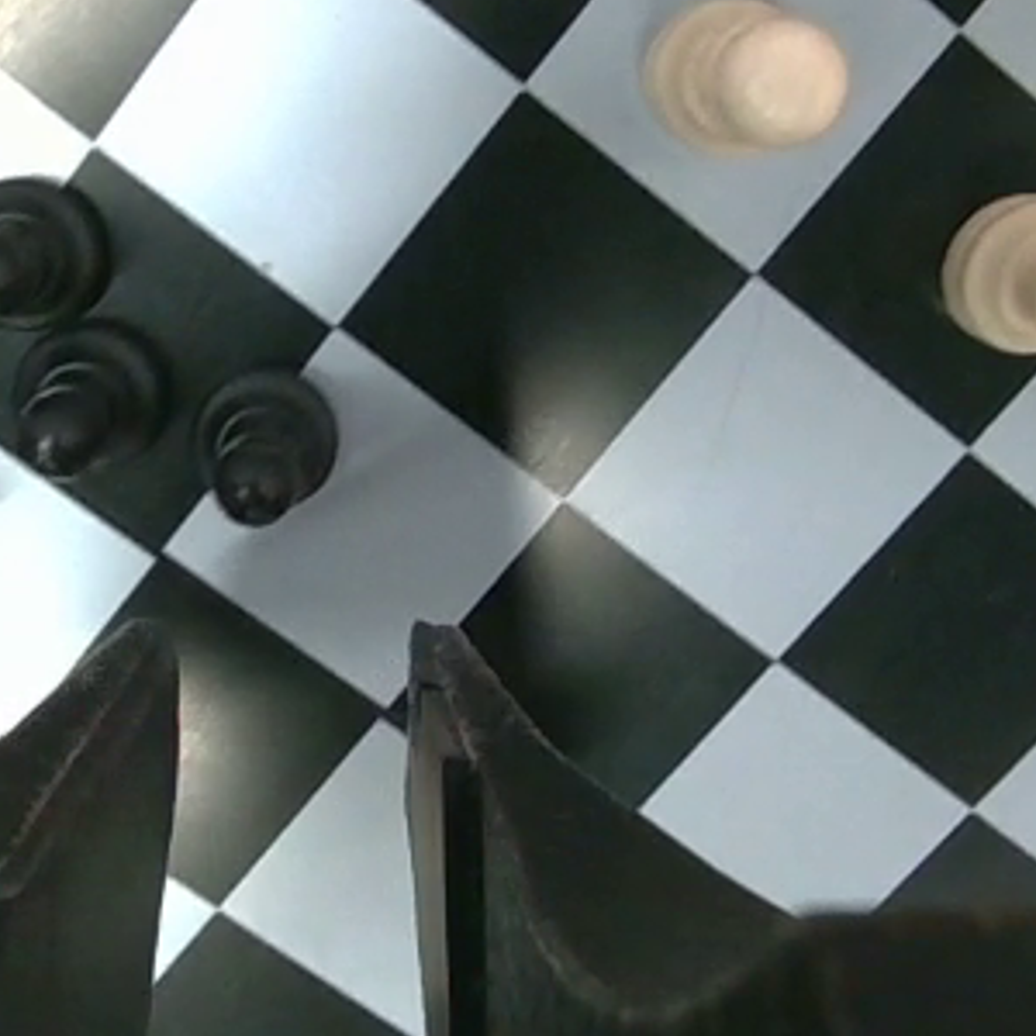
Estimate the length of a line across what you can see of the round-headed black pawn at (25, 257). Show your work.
Physical size ≈ 1.5 cm
Opposite edges: (25, 181), (25, 326)
Size in pixels = 326 - 181 = 145 px
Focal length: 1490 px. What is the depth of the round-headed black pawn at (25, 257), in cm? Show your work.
Depth = focal length · physical size / size in pixels = 1490 · 1.5 / 145 = 15.4 cm
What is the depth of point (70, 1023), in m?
0.09
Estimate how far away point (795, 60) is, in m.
0.12
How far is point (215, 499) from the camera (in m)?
0.16
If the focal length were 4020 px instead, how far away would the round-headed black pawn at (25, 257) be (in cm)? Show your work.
Depth = focal length · physical size / size in pixels = 4020 · 1.5 / 145 = 41.6 cm
